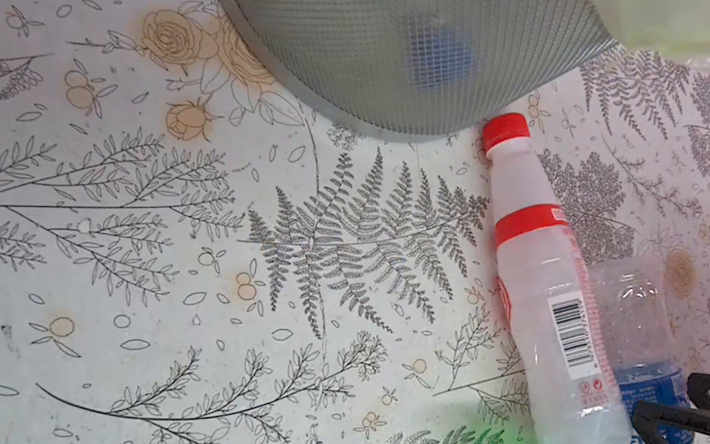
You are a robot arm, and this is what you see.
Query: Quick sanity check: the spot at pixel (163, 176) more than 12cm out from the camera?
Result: Yes.
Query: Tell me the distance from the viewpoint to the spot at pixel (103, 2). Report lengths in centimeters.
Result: 29.3cm.
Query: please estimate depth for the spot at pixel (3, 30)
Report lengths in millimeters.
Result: 274mm.
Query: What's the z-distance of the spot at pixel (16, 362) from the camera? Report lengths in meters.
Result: 0.246m.
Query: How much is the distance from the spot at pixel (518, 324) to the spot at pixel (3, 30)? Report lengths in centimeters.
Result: 28.7cm.
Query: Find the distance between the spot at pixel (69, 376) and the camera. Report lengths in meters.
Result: 0.252m.
